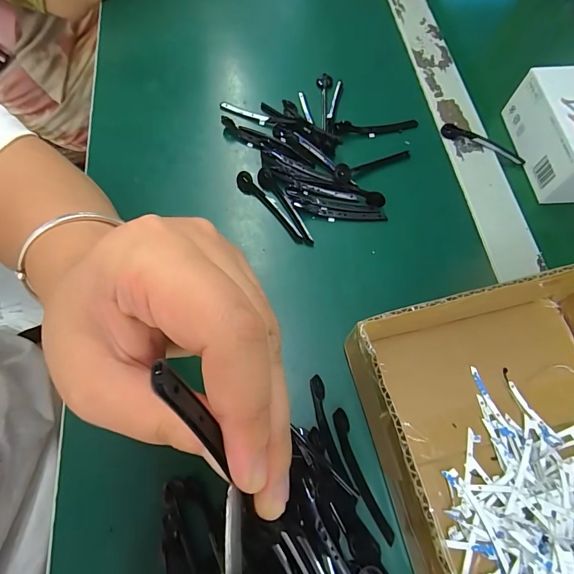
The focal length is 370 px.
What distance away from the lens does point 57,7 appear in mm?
365

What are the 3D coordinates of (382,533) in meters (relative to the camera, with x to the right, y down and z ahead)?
(0.053, 0.138, 0.205)

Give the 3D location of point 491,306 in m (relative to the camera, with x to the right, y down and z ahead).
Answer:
(0.139, 0.013, 0.249)

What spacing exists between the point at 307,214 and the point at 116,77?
1.019 feet

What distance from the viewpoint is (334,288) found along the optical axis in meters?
0.266

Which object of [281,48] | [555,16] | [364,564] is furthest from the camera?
[555,16]

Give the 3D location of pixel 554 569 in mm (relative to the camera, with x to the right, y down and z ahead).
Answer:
(133, 140, 182)

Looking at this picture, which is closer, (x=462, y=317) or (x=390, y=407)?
(x=390, y=407)

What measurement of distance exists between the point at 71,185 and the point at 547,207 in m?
0.363

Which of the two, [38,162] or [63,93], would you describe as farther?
[63,93]

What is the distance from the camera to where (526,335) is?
0.797 ft

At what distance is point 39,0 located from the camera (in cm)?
35.8

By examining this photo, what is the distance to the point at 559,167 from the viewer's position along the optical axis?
0.279 meters

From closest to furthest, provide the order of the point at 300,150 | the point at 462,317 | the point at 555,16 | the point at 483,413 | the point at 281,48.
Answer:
1. the point at 483,413
2. the point at 462,317
3. the point at 300,150
4. the point at 281,48
5. the point at 555,16

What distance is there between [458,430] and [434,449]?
0.019 metres

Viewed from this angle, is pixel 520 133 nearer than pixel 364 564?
No

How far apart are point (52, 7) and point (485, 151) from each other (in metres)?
0.437

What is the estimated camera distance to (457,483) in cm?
21.0

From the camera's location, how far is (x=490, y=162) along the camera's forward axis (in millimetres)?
309

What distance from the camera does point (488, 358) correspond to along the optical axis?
237 millimetres

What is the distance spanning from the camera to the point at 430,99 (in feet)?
1.091

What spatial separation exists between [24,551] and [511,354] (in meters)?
0.352
